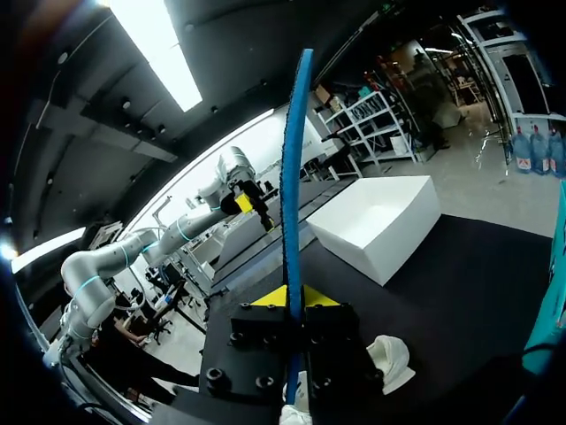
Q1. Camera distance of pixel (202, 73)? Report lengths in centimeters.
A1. 225

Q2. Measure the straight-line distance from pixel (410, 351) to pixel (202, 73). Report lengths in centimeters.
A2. 394

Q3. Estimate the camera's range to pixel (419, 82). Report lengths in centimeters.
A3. 311

